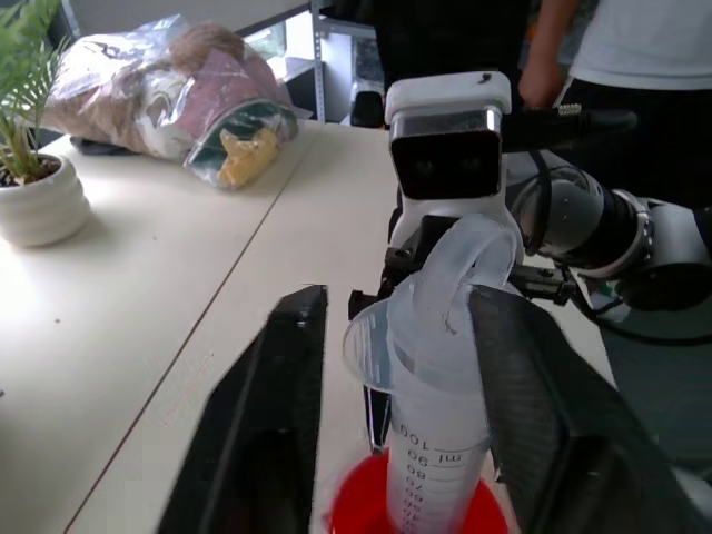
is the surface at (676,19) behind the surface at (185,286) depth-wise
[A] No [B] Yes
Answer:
B
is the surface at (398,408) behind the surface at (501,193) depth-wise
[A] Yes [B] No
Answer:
B
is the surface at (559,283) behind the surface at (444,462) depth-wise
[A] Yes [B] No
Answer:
A
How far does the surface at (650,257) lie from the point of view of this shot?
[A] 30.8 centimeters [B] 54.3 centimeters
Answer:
A
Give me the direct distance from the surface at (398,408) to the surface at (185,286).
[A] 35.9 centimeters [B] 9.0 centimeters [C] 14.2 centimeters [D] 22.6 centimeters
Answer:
A
